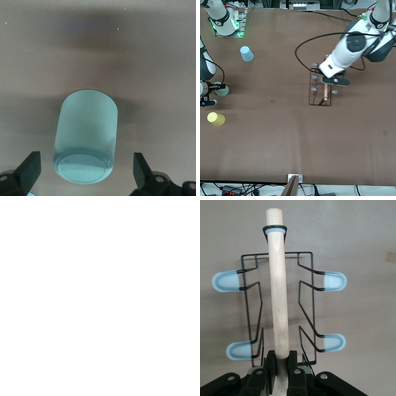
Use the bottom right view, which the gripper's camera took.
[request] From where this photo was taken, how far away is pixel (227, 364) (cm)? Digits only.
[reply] 36
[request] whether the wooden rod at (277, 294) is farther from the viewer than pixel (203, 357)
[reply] no
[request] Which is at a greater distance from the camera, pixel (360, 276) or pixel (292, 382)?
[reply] pixel (360, 276)
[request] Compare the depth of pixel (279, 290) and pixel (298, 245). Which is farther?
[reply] pixel (298, 245)
